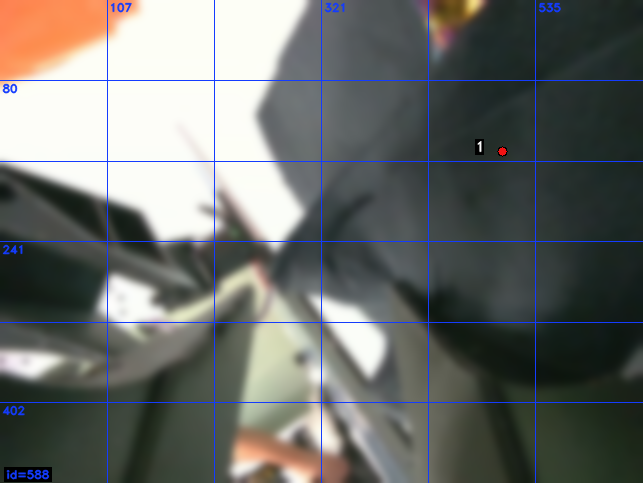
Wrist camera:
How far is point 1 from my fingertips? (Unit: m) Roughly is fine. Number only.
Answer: 0.10
